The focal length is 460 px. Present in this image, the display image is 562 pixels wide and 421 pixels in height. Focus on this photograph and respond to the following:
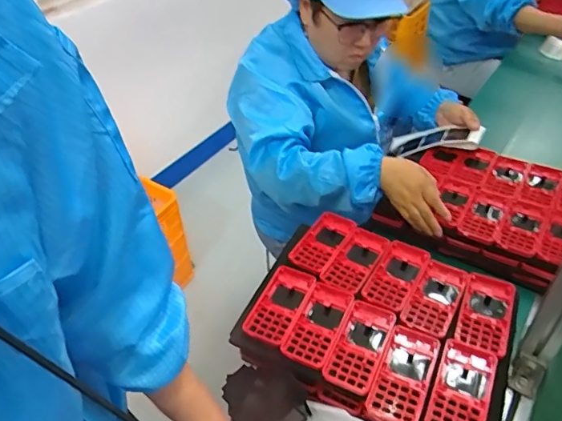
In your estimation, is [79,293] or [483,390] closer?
[79,293]

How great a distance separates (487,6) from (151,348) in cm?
166.7

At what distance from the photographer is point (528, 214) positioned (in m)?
0.847

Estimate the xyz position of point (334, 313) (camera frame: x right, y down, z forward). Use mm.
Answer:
(77, 148, 667)

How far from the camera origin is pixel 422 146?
1.004 meters

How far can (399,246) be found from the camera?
2.439ft

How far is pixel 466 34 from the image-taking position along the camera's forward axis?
1.782 meters

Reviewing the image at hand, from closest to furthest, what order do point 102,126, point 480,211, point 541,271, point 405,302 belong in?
1. point 102,126
2. point 405,302
3. point 541,271
4. point 480,211

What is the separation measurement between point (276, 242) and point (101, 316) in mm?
769

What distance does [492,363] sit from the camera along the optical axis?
59.3 cm

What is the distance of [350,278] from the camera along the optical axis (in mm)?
718

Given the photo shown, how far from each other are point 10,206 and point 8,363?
118 millimetres

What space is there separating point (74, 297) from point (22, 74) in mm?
201

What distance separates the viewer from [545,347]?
2.204ft

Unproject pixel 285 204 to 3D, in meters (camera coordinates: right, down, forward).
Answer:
(0.008, -0.012, 0.932)

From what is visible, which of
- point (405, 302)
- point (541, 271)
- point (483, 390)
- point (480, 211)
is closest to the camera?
point (483, 390)

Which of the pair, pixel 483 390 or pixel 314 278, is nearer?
pixel 483 390

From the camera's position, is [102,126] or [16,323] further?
[102,126]

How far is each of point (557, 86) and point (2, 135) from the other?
1.656m

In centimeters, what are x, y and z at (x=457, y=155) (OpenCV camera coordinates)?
(36.8, -11.5, 96.7)

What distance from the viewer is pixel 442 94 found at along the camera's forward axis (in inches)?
43.27

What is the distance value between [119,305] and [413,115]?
0.911 metres

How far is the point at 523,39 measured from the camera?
1622 mm
